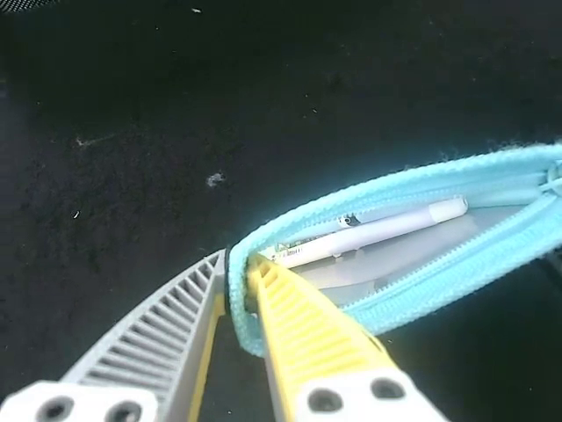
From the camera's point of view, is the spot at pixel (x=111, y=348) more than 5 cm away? yes
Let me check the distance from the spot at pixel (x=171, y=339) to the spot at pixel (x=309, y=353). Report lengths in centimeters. 3.3
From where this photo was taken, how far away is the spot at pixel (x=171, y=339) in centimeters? 9.5
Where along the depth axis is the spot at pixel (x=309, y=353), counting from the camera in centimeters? 8.9
